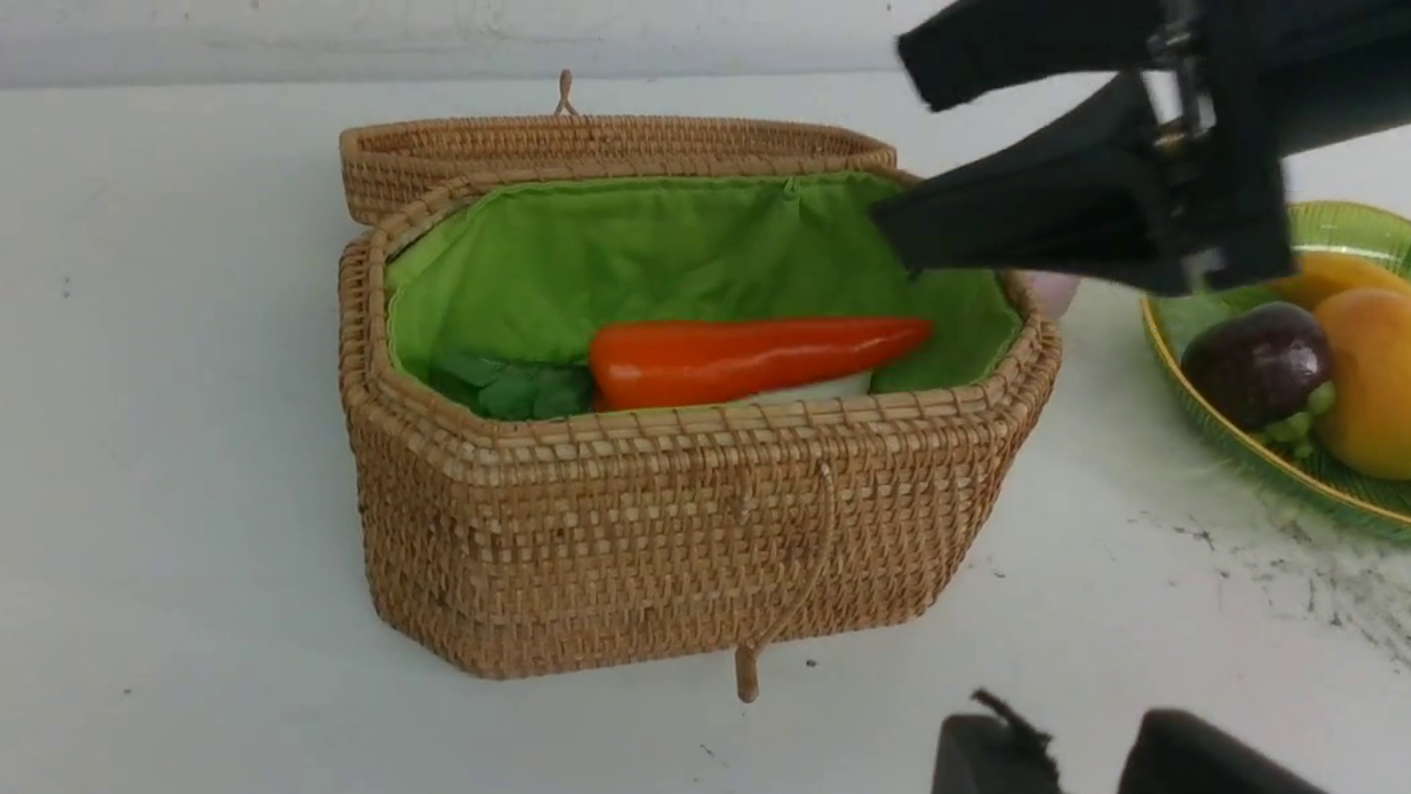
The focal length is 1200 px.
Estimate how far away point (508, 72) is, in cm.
80.2
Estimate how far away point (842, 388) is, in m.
0.527
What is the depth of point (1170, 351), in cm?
63.4
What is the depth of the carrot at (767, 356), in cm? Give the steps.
Actual size ≈ 14.4 cm
Opposite edges: (590, 368), (917, 346)
Size in pixels = √((917 - 590)² + (368 - 346)²) = 328 px
Distance from the camera = focal length × actual size / size in pixels = 1200 × 14.4 / 328 = 52.7 cm
